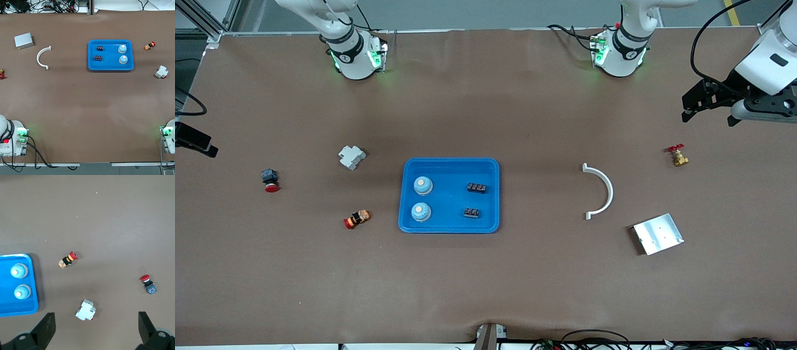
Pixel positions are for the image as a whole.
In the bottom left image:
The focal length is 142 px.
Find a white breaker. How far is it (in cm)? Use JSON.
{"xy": [85, 310], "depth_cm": 59.8}
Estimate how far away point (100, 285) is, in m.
0.622
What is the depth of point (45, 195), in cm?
58.4
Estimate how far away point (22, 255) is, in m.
0.578
